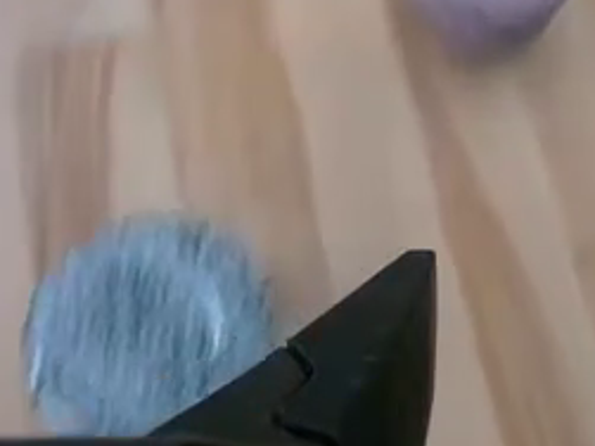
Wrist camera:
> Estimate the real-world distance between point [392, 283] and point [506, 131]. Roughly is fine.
10 inches
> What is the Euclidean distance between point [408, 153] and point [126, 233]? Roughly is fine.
5 inches
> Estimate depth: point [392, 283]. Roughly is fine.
4 inches
